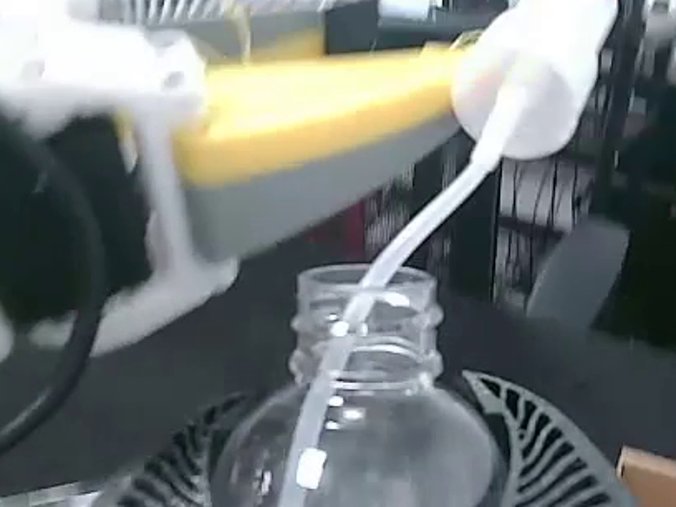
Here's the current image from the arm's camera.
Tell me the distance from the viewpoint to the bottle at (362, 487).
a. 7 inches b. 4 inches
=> b
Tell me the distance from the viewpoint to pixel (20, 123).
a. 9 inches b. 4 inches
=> b
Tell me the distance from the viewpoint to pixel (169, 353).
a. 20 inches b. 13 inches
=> a
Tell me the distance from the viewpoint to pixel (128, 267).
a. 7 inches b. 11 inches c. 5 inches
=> c
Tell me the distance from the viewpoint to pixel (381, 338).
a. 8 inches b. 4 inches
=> b
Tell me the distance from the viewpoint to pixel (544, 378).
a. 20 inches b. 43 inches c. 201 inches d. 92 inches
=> a
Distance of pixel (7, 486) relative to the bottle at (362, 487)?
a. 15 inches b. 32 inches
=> a
